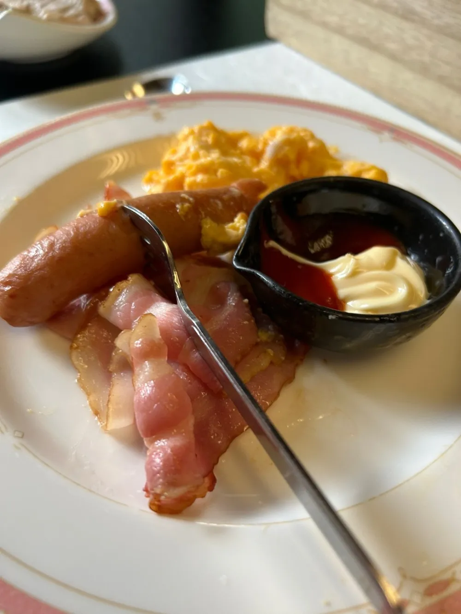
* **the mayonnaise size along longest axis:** 59 mm.
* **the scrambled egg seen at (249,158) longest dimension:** 100 mm.
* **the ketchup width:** 46 mm.
